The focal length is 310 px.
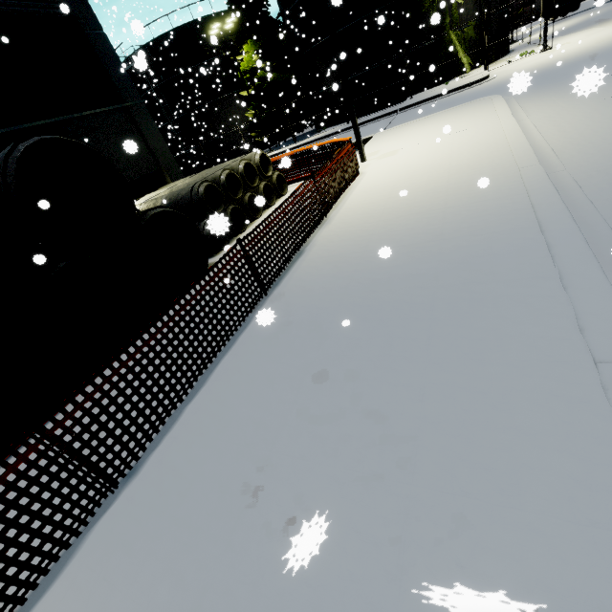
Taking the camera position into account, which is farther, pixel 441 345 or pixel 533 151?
pixel 533 151

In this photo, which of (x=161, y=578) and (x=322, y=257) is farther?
(x=322, y=257)

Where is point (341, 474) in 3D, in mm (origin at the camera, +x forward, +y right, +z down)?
(2438, 286, 1344)

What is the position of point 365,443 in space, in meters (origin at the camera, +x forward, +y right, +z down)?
(2.58, 0.50, 1.16)

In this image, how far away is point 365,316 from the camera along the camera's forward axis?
3.95 metres

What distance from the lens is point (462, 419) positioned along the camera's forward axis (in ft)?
8.07

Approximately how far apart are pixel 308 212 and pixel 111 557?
625 cm

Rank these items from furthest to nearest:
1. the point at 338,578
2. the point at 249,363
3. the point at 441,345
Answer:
the point at 249,363, the point at 441,345, the point at 338,578

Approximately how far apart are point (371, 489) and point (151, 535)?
6.24 ft

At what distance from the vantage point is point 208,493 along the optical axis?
8.88 feet

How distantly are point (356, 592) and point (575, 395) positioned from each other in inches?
81.9

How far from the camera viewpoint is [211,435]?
3248 mm

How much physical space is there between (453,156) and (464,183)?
7.54 ft

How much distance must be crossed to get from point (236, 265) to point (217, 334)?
1.11m

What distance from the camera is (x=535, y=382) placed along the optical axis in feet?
8.14

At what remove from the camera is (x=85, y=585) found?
8.04ft

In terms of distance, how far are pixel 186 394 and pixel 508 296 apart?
3987 millimetres

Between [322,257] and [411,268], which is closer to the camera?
[411,268]

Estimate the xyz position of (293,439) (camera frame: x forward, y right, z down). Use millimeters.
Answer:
(2855, -120, 1245)

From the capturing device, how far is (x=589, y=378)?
2.37 m

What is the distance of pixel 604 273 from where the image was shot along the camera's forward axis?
312 centimetres

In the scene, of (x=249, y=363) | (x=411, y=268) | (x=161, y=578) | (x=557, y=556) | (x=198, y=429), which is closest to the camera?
(x=557, y=556)

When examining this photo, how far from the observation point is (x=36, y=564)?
2541 mm
